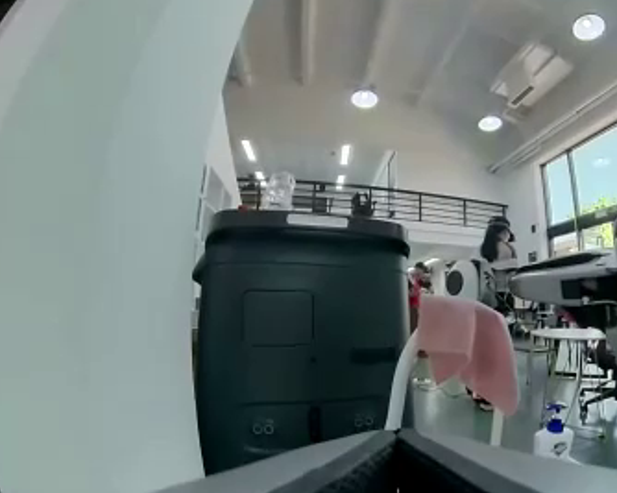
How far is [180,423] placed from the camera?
368mm

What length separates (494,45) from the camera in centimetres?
360.7

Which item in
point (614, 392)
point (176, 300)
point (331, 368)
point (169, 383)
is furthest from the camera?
point (614, 392)

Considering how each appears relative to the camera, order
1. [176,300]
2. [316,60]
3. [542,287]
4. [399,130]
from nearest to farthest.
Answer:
[542,287]
[176,300]
[316,60]
[399,130]

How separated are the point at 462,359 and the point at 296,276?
0.427 m

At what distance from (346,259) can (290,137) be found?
19.318 ft

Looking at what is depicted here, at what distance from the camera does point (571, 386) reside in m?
1.680

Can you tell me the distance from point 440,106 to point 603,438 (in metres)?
6.336

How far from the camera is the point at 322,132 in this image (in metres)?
5.931

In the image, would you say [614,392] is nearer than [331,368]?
No

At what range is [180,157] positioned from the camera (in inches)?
15.97

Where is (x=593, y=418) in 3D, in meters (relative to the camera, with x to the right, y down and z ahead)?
(1.943, 1.188, 1.047)

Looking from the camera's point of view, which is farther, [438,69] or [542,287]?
[438,69]

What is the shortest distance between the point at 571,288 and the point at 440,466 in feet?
0.744

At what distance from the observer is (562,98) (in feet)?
11.826

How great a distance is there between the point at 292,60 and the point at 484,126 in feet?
13.507

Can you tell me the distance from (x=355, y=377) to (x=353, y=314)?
0.147 m

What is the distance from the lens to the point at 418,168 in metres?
5.819

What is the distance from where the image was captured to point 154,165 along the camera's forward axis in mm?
341

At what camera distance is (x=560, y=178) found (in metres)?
4.279

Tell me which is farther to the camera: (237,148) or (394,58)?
(237,148)

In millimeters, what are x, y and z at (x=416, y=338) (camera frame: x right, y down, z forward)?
(108, 95, 259)

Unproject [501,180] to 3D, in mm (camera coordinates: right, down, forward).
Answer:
(4499, -1778, 5636)
